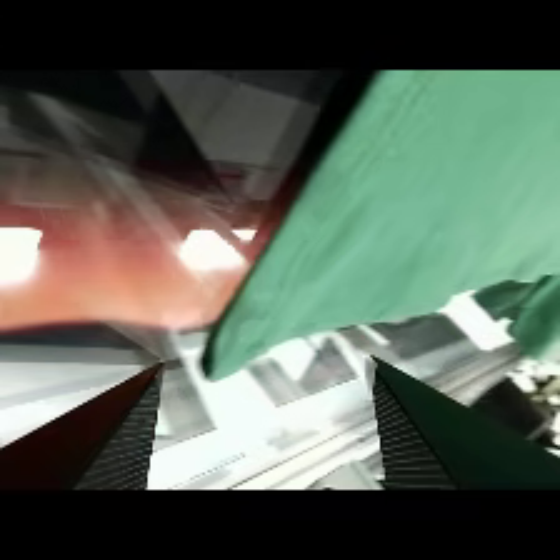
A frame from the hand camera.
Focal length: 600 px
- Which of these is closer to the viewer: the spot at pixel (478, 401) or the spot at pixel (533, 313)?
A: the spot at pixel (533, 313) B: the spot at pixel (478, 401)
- A
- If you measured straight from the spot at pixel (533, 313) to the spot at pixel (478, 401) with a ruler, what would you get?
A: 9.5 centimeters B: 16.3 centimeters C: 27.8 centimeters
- B
